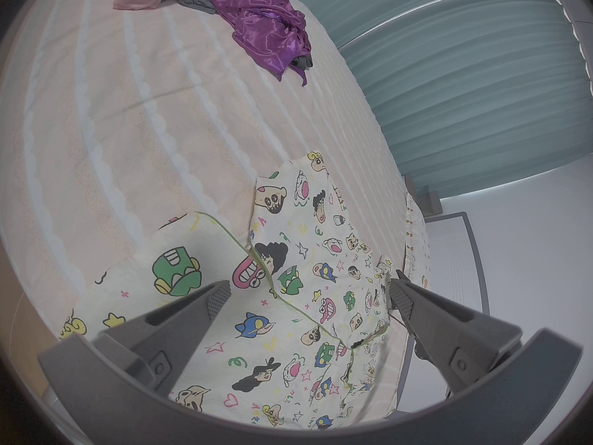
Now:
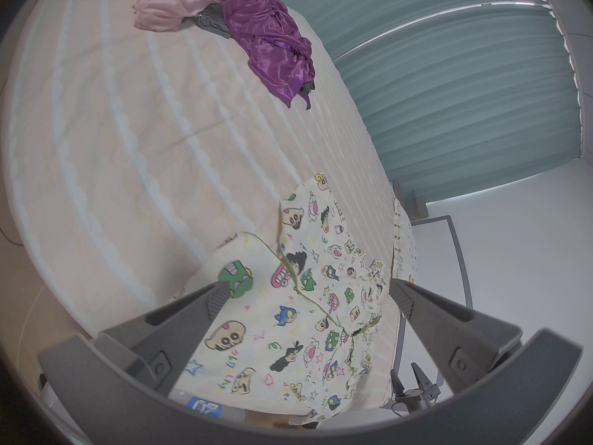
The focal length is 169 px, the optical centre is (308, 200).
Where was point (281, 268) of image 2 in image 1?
[248, 263]
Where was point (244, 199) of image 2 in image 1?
[205, 172]
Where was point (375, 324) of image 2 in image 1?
[382, 332]
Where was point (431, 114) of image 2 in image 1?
[444, 103]
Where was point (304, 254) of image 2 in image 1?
[283, 246]
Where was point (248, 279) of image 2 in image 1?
[193, 272]
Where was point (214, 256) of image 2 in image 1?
[154, 238]
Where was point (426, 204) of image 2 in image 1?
[441, 200]
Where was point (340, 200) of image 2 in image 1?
[342, 186]
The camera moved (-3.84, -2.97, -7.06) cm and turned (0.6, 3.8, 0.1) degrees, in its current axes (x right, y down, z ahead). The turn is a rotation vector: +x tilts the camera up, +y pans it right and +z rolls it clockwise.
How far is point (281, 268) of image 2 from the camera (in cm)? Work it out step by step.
In image 1: (248, 263)
Lens distortion: small
Corrected for the turn = (248, 263) rotated by (-0.6, -3.8, -0.1) degrees = (235, 267)
Disparity in x = 235 - 281 = -46 px
Pixels from centre = 235 - 308 = -73 px
Depth = (focal length * move right - pixels from centre * move ahead) / disparity = (169 * (-3.84) - (-73) * (-7.06)) / (-46) = (-648.96 - 515.38) / (-46) = -1164.34 / (-46) = 25.3 cm
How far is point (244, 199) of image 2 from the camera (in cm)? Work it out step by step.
In image 1: (205, 172)
Lens distortion: too large to triangulate
Depth by eye ~ 24.3 cm
